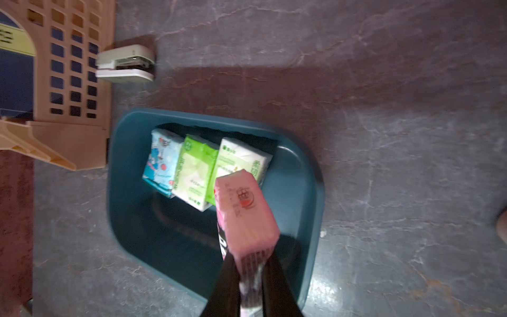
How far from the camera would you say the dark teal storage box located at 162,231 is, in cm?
approximately 25.5 cm
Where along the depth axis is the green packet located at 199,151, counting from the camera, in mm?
approximately 207 mm
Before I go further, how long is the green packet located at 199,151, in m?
approximately 0.076 m
